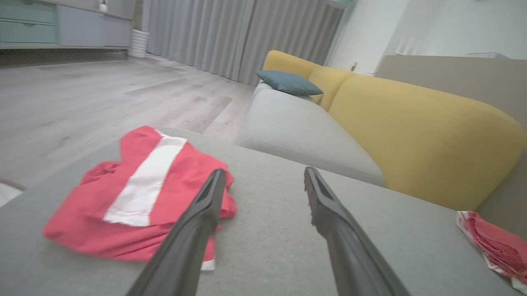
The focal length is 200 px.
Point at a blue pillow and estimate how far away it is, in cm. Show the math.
Pixel: (288, 82)
Edges: (256, 72), (322, 93)
Size in the image = √((322 - 256)² + (93 - 72)²) = 69 px
Real size ≈ 63.5 cm
Depth = focal length · real size / size in the image = 200 · 63.5 / 69 = 184.1 cm
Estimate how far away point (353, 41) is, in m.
2.434
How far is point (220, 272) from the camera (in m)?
0.210
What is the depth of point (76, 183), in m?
0.264
